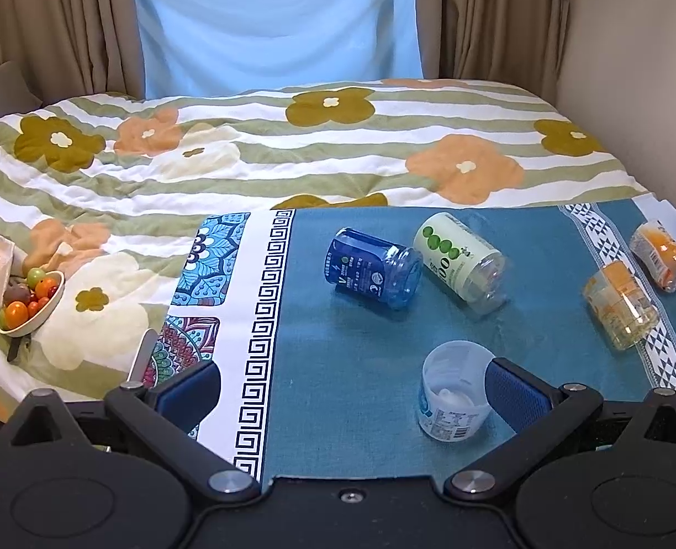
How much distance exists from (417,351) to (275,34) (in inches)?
58.29

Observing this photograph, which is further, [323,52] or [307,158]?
[323,52]

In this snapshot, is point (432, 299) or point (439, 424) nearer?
point (439, 424)

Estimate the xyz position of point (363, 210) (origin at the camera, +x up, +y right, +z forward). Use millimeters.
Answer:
(88, 34, 567)

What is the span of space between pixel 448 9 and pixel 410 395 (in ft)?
4.89

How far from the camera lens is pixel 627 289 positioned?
0.35m

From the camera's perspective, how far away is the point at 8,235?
77.9cm

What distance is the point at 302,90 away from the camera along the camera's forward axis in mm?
1273

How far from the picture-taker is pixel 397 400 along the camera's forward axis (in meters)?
0.36

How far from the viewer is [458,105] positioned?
1161 millimetres

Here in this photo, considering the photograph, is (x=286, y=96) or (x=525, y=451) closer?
(x=525, y=451)

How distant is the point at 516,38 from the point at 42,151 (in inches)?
67.75

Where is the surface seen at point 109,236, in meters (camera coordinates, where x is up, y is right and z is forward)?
(0.088, -0.546, 0.873)

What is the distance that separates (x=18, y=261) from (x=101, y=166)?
408 mm

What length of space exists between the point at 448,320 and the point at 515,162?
0.71 m

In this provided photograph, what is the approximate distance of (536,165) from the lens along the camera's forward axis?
92.9 cm

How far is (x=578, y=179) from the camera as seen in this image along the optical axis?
33.63 inches

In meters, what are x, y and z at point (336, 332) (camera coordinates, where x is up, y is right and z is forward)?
(-0.059, -0.002, 0.418)

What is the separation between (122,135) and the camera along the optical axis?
116.5cm

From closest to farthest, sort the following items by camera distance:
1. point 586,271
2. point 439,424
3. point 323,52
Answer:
1. point 439,424
2. point 586,271
3. point 323,52

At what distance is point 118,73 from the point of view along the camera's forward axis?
53.20 inches

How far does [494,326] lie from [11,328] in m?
0.86

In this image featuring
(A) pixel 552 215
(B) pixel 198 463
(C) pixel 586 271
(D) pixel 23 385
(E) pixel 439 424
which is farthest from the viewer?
(D) pixel 23 385
